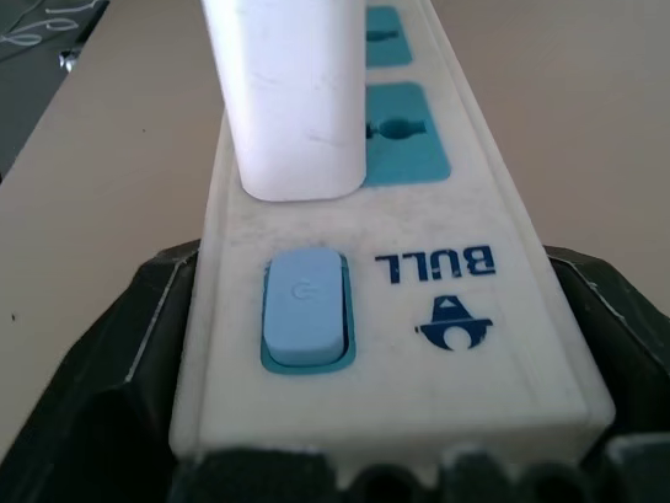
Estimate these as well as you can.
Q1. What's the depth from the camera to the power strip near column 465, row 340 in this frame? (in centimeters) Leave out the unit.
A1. 7

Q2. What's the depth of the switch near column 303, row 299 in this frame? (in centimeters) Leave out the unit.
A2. 7

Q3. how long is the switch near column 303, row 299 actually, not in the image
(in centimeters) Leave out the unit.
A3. 2

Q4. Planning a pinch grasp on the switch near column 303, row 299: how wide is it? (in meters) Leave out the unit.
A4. 0.01

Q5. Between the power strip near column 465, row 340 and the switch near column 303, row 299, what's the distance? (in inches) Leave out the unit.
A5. 1

